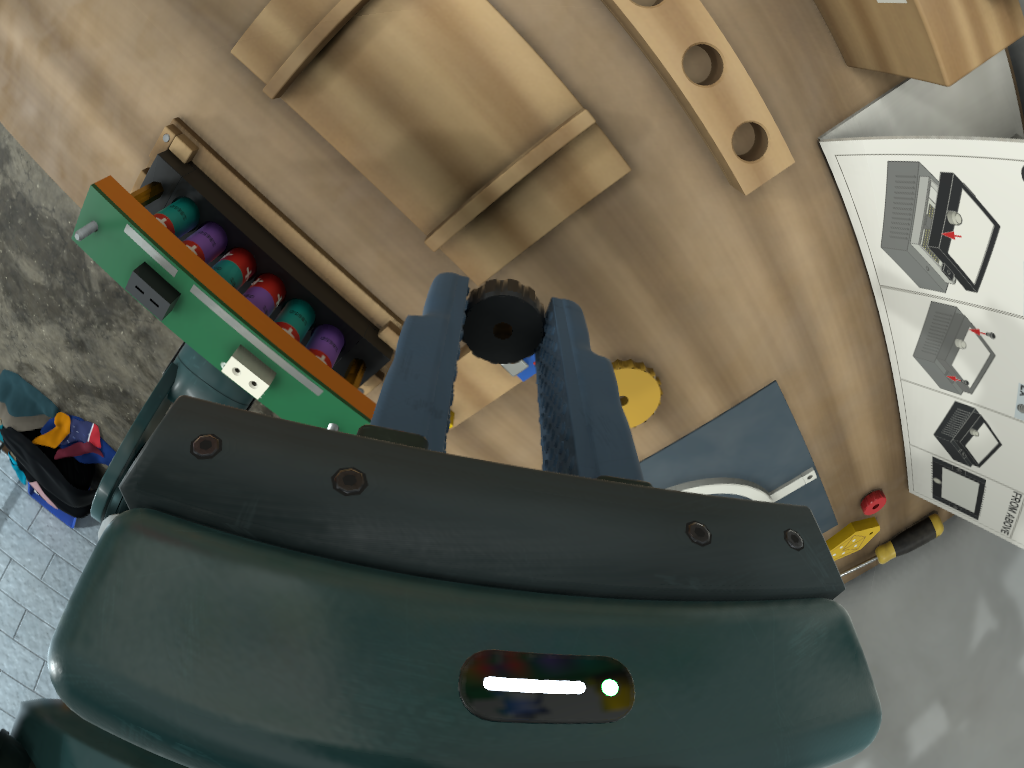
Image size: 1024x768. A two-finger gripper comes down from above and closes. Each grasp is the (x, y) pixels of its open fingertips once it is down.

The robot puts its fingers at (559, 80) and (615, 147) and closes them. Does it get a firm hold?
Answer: No

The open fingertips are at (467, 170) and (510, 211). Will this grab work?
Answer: Yes

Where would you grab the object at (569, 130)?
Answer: [[484, 155], [525, 200]]

